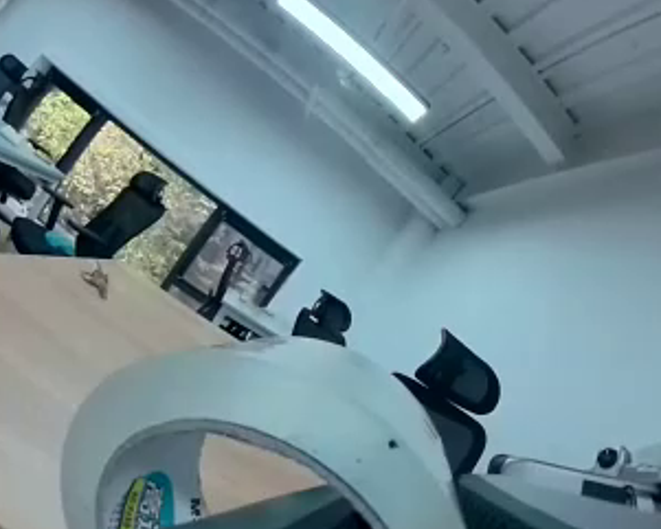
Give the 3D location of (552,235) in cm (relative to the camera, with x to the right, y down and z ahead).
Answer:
(123.5, -19.1, 160.3)

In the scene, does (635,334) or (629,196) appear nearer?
(635,334)

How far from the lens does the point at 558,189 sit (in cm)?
178.0

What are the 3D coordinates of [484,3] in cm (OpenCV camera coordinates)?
(79.1, -155.7, 154.6)

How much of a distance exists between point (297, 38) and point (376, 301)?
97.09 inches

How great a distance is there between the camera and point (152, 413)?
0.078 meters

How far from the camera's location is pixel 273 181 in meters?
3.070

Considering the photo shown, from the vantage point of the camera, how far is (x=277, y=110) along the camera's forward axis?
3068 mm

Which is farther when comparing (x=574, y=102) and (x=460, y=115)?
(x=460, y=115)

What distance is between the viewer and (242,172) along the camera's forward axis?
3024 mm

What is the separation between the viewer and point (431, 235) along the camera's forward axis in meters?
3.004

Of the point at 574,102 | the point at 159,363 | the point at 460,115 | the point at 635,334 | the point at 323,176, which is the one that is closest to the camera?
the point at 159,363

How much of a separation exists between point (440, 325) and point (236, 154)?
2310 millimetres

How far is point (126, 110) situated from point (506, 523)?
3665 mm

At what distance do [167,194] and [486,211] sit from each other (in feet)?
9.017

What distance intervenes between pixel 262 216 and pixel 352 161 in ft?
3.280

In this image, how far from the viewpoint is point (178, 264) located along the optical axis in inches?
117.99

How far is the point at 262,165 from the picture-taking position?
3.054 m

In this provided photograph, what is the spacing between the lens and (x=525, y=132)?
1764 mm

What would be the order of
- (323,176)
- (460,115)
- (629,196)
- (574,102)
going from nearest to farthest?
(629,196) → (574,102) → (460,115) → (323,176)

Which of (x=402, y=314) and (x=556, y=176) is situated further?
(x=402, y=314)

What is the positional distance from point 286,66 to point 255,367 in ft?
9.560

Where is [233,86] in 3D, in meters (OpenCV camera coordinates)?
(-0.938, -1.643, 2.995)
